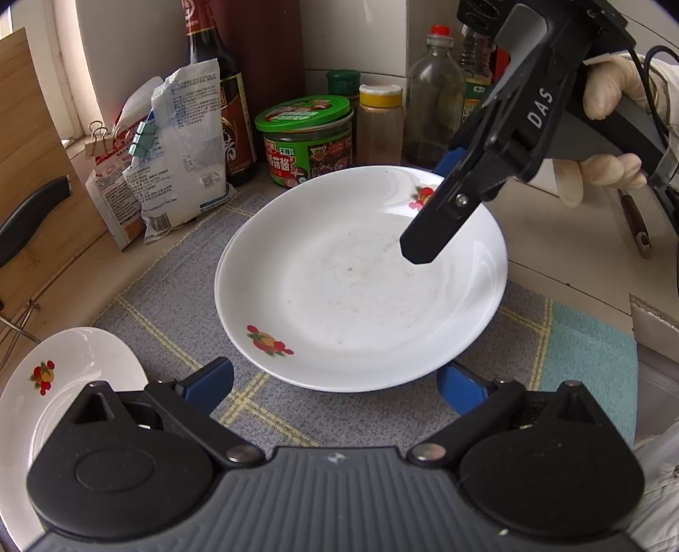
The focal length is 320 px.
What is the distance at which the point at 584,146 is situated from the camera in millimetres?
123

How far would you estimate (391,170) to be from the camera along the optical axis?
22.7cm

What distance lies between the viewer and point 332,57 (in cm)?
33.5

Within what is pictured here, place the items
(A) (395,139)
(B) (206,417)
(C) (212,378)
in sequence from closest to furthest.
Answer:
(B) (206,417) → (C) (212,378) → (A) (395,139)

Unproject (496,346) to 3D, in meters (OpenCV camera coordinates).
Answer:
(0.107, 0.041, 0.190)

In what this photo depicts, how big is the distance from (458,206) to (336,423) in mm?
129

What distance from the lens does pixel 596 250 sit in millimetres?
252

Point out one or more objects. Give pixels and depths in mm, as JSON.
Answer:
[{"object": "white fruit-print plate", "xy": [361, 289], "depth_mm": 203}]

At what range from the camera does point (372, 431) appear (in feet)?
0.53

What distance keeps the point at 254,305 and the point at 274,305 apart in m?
0.01

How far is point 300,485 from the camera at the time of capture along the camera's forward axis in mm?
50

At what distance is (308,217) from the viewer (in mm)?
235

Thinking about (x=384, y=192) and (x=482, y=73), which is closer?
(x=384, y=192)

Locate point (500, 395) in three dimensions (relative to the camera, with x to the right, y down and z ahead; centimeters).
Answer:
(4.9, 3.3, 8.1)

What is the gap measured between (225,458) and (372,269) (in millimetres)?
169

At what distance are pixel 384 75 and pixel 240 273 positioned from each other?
0.998ft

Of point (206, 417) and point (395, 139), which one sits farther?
point (395, 139)

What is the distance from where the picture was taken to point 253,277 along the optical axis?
7.83 inches
